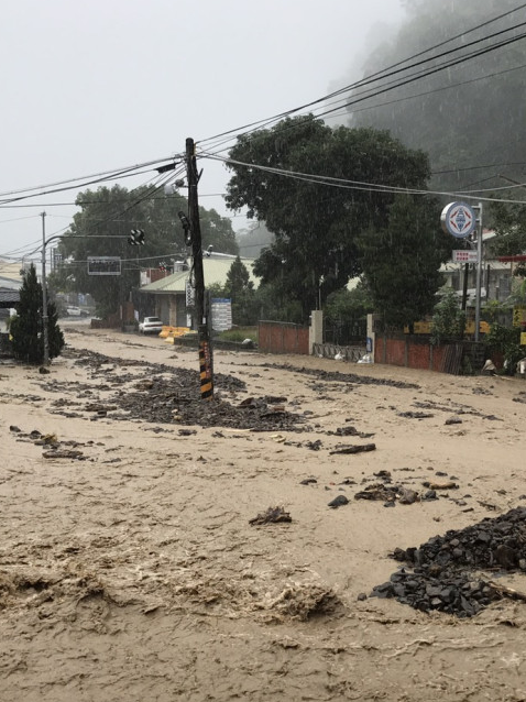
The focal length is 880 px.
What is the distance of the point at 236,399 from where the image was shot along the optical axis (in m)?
24.3

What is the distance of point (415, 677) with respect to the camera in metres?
5.96

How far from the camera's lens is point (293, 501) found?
10933mm

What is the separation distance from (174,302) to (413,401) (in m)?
53.5

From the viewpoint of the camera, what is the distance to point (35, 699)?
5799 mm

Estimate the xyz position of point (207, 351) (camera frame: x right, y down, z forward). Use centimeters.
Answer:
(-144, 2, 2309)

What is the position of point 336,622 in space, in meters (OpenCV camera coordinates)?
(0.58, 2.17, 6.97)

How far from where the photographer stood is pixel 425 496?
1106 centimetres

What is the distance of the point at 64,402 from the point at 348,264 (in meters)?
23.7

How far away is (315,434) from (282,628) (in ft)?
34.5

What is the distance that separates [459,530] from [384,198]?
3431cm

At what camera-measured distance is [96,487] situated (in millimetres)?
12128

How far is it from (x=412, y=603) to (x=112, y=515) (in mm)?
4431

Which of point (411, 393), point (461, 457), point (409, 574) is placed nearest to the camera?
point (409, 574)

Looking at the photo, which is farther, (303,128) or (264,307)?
(264,307)

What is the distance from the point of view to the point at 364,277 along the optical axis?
4048 centimetres

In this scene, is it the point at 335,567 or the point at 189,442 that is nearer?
the point at 335,567

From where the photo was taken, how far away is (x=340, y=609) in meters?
7.21

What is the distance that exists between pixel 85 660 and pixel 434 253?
29629mm

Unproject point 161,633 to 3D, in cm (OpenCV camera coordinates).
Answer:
(-79, 221, 685)

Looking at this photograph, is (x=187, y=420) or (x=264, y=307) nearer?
(x=187, y=420)

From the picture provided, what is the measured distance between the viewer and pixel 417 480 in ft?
39.9

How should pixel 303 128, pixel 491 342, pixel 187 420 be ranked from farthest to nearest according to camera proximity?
pixel 303 128 > pixel 491 342 > pixel 187 420
